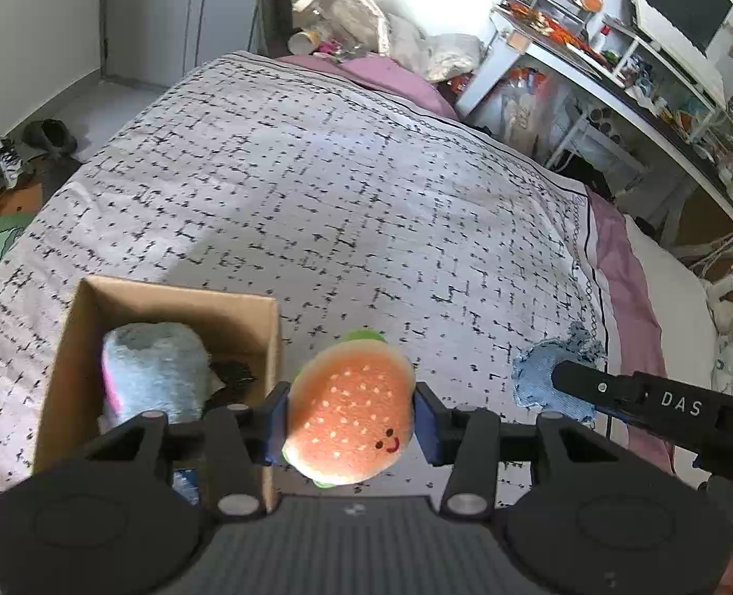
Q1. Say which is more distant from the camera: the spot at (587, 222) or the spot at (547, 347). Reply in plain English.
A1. It would be the spot at (587, 222).

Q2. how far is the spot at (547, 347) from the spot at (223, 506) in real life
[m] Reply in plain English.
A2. roughly 0.212 m

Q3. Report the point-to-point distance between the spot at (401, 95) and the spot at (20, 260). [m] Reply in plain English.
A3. Looks like 0.715 m.

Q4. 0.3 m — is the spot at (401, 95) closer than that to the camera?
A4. No

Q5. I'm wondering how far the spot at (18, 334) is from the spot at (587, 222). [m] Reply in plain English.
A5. roughly 0.858 m

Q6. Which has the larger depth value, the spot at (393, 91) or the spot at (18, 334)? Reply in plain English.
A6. The spot at (393, 91) is farther.

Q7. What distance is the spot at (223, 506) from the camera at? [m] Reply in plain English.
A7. Depth: 0.058 m.

